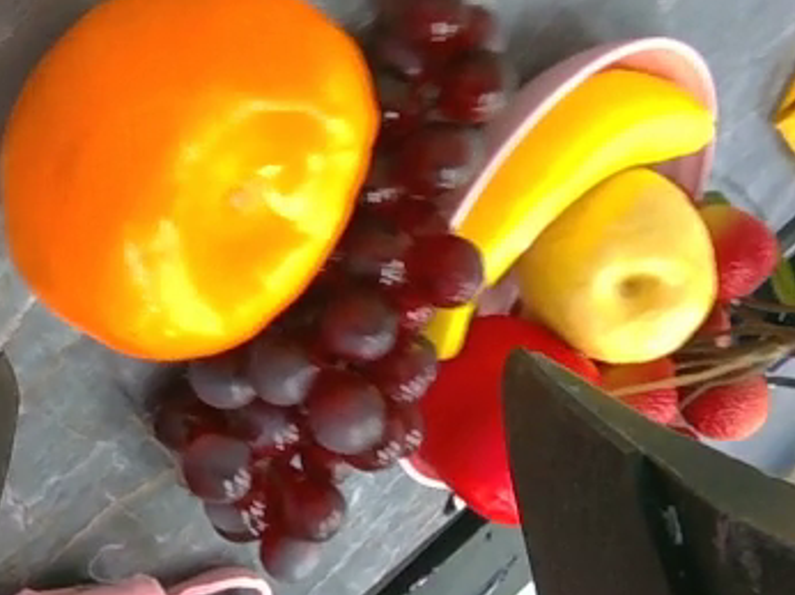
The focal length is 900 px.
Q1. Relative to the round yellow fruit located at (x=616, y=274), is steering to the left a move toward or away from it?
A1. away from

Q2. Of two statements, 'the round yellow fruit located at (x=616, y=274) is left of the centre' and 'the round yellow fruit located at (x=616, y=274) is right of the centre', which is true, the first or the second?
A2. the second

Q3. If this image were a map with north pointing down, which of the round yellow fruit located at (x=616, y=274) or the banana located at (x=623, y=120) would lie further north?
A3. the round yellow fruit

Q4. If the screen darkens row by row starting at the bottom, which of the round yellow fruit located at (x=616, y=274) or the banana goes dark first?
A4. the round yellow fruit

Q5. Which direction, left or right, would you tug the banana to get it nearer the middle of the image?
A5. left

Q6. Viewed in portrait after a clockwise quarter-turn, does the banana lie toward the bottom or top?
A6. bottom

